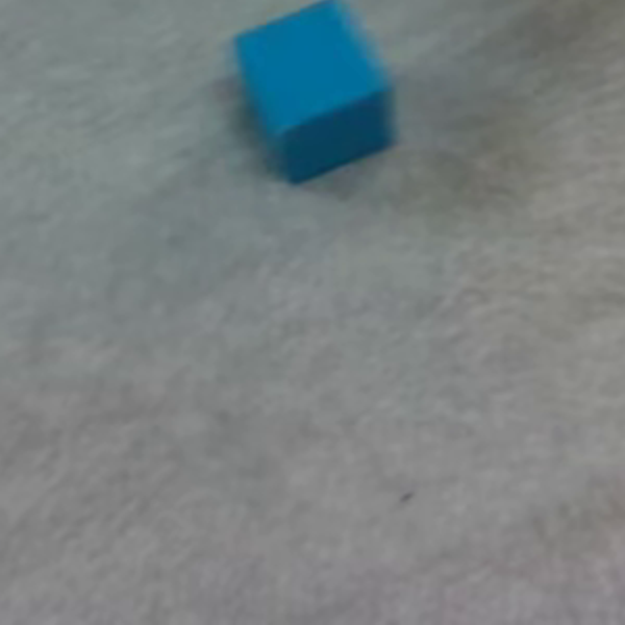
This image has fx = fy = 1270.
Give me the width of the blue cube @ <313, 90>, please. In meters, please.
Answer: around 0.038 meters
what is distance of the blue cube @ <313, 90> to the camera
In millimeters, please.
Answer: around 348 millimeters
